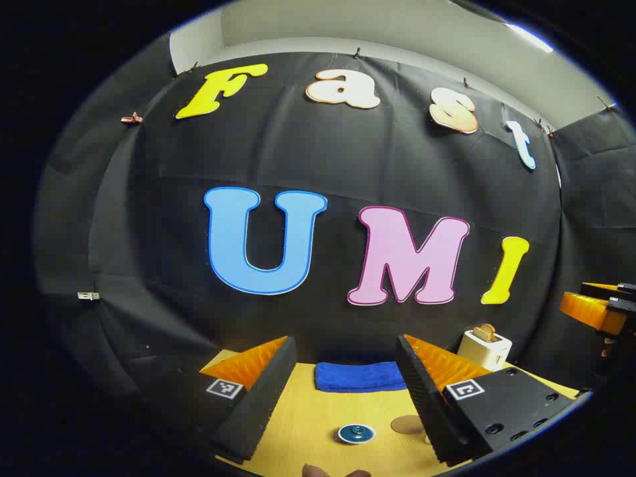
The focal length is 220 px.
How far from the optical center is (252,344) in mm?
627

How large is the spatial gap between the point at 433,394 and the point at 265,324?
2.023ft

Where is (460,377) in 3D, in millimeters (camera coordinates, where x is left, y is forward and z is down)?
(-64, 63, 76)

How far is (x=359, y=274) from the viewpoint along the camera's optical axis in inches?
21.95

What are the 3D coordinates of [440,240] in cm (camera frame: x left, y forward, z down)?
(-34.5, 54.0, 0.4)

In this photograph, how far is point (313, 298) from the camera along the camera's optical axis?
1.862 feet

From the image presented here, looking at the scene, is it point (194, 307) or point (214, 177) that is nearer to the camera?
point (214, 177)

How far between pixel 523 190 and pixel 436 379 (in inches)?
34.41

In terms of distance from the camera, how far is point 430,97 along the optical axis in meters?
0.514

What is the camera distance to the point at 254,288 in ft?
1.764

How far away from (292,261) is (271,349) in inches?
16.45

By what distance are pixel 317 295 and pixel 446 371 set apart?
0.506 meters

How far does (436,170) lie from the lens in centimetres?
53.3

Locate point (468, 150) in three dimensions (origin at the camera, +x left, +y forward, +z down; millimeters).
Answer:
(-478, 519, -340)

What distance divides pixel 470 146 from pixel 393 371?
0.922 meters

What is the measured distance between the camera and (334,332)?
0.591 m

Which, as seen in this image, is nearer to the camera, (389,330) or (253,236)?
(253,236)

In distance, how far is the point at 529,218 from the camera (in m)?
0.503

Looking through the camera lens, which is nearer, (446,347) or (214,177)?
(214,177)

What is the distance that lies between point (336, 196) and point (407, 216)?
0.202 meters

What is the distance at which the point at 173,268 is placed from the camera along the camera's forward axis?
542mm
